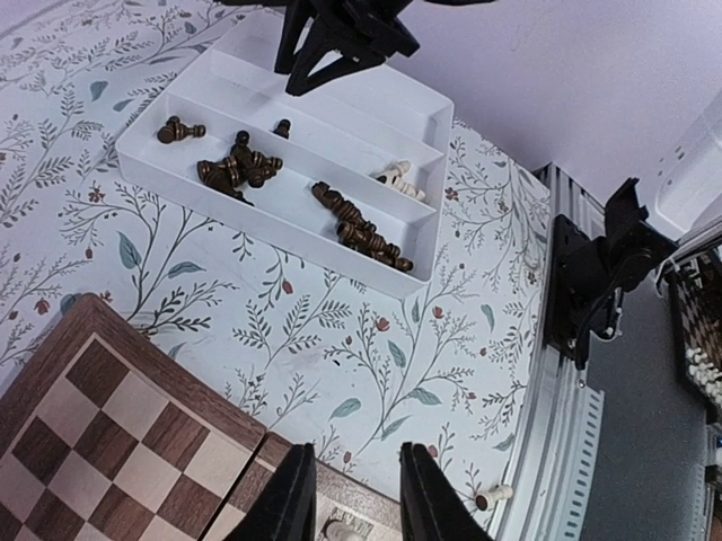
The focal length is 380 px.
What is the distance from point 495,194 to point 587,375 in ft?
0.783

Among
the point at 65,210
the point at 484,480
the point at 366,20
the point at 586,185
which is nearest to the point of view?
the point at 366,20

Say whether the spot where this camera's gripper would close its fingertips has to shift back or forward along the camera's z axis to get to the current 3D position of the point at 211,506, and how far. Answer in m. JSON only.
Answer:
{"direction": "forward", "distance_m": 0.083}

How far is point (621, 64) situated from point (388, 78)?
1.071 feet

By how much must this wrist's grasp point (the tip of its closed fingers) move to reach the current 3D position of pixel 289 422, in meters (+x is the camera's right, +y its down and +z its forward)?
(-0.046, 0.054, 0.147)

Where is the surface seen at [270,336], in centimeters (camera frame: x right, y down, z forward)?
(-6.1, 5.0, 26.2)

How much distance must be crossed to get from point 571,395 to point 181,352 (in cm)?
36.8

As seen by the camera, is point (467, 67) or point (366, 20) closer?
point (366, 20)

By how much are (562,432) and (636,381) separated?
188 millimetres

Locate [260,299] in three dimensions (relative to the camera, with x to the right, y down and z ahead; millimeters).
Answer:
(-71, 25, 271)

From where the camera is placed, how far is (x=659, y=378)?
1.411 ft

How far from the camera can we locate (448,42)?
0.458 metres

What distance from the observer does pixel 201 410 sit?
0.654ft

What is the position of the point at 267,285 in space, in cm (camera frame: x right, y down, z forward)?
(-6.6, 1.5, 27.8)

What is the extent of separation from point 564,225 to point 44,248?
1.837 ft

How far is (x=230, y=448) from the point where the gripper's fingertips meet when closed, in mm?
137

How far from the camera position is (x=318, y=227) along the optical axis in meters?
0.315

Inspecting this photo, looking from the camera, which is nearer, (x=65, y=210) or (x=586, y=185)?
(x=65, y=210)

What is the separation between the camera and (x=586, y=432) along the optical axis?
1.094ft

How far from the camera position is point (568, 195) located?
20.29 inches

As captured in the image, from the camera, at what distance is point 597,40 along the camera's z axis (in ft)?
1.237

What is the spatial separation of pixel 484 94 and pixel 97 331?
1.775ft

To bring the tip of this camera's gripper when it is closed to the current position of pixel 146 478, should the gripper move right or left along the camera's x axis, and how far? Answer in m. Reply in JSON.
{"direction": "left", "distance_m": 0.118}

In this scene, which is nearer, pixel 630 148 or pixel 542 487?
pixel 542 487

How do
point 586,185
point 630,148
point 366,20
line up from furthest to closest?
point 586,185, point 630,148, point 366,20

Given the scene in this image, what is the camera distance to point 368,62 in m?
0.261

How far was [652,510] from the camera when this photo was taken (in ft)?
1.065
